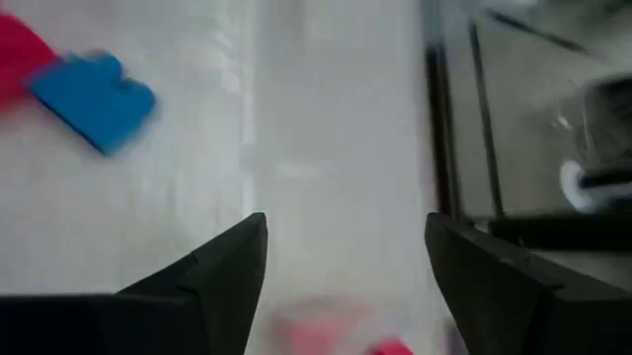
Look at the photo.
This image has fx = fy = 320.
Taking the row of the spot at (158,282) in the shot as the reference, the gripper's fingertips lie above it.
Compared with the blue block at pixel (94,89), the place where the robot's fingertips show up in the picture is lower.
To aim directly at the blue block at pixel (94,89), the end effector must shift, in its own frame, up.
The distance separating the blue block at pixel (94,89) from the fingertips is 22.4 cm.
